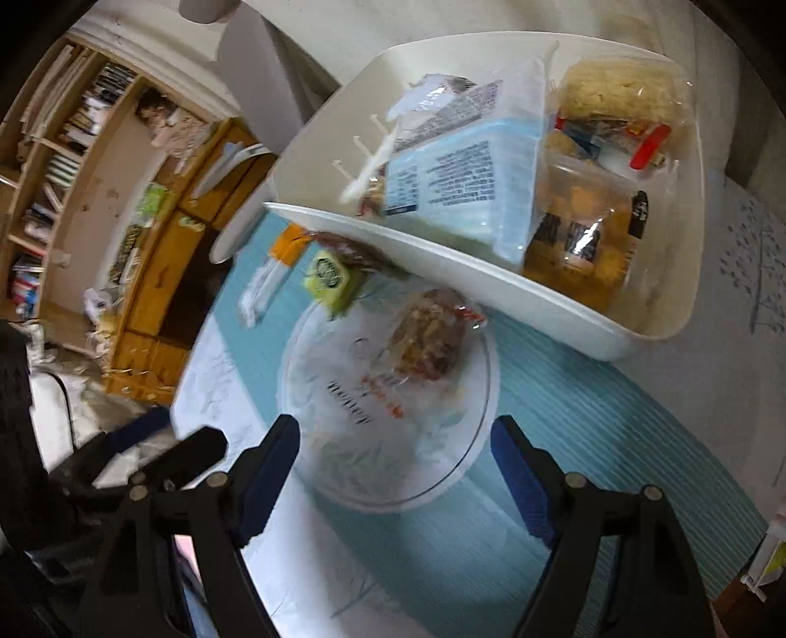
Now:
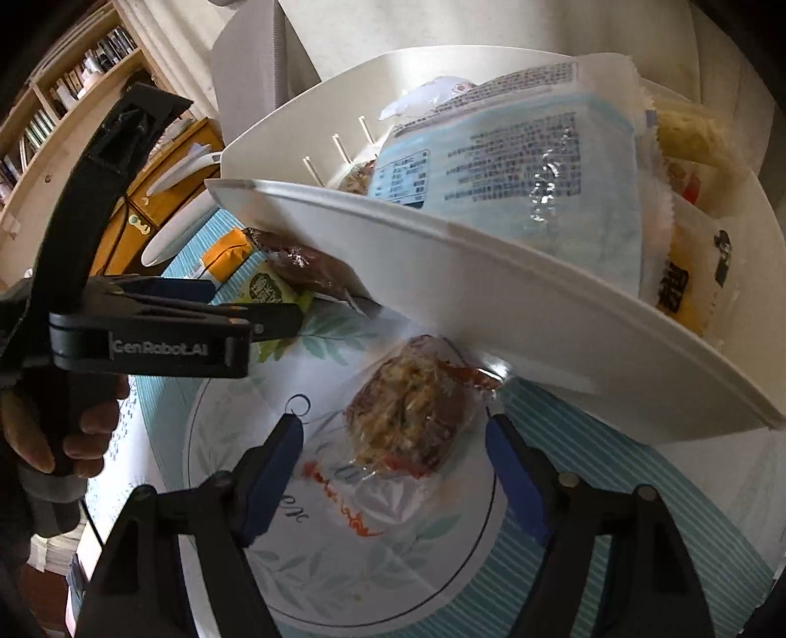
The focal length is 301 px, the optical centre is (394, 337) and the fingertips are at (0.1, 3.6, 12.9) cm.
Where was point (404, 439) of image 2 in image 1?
[422, 354]
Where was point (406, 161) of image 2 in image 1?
[404, 173]
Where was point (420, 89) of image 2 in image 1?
[412, 91]
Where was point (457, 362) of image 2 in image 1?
[459, 304]
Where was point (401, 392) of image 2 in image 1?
[419, 326]
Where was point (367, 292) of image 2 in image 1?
[397, 264]
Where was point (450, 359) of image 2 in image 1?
[454, 303]
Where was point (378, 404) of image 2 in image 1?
[406, 335]
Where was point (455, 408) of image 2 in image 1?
[455, 334]
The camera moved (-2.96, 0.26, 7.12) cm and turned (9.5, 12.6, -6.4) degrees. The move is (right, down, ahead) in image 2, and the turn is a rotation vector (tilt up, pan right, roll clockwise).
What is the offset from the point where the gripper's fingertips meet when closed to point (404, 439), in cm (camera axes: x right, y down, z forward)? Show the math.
Same point in image 1: (422, 354)
Lens distortion: small
Corrected for the turn = (422, 354) rotated by (-9.5, -12.6, 6.4) degrees = (350, 405)
Shift in x = 350 - 404 = -54 px
Pixels from centre = 350 - 394 = -44 px
Depth = (focal length * move right - pixels from centre * move ahead) / shift = (301 * (-2.96) - (-44) * 7.12) / (-54) = (-890.96 - (-313.28)) / (-54) = -577.68 / (-54) = 10.7 cm
Right of the camera: about 0.4 cm
Down from the camera: about 3.8 cm
From the fingertips = (right, down, depth) - fingertips = (0.4, 3.8, 10.7) - (0.1, 3.6, 12.9) = (0.3, 0.2, -2.2) cm
Between the fingers? yes
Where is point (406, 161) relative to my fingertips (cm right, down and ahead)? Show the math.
Same point in image 1: (404, 173)
Lens distortion: noticeable, but triangulation still works here
Corrected for the turn = (404, 173) rotated by (-9.5, -12.6, 6.4) degrees = (353, 230)
Shift in y = 230 - 161 = 69 px
Pixels from centre = 230 - 337 = -107 px
Depth = (focal length * move down - pixels from centre * move ahead) / shift = (301 * 0.26 - (-107) * 7.12) / 69 = (78.26 - (-761.84)) / 69 = 840.1 / 69 = 12.2 cm
Right of the camera: about 0.6 cm
Down from the camera: about -8.2 cm
From the fingertips = (right, down, depth) - fingertips = (0.6, -8.2, 12.2) - (0.1, 3.6, 12.9) = (0.5, -11.8, -0.7) cm
Between the fingers? no
